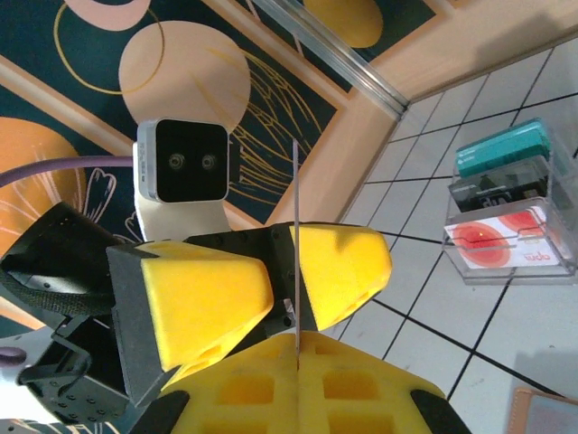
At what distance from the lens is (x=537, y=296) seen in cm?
29.9

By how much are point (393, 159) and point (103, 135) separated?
0.55 m

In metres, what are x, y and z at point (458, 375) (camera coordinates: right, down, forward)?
(0.154, 0.140, 0.320)

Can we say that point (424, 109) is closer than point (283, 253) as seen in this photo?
No

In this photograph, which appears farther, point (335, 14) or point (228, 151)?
point (335, 14)

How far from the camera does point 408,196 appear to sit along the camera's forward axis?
0.56 m

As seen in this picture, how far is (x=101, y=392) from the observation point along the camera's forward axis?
232 mm

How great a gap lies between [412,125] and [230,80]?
37.4 cm

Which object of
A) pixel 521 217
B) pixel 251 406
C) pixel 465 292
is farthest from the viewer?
pixel 465 292

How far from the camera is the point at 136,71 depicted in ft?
2.21

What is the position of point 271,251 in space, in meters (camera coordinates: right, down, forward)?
(-0.010, 0.018, 0.205)

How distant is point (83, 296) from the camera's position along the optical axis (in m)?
0.20

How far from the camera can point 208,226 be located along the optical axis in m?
0.20

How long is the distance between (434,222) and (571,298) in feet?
0.66

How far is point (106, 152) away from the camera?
664mm

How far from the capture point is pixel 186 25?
696mm

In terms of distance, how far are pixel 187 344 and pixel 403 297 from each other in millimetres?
382
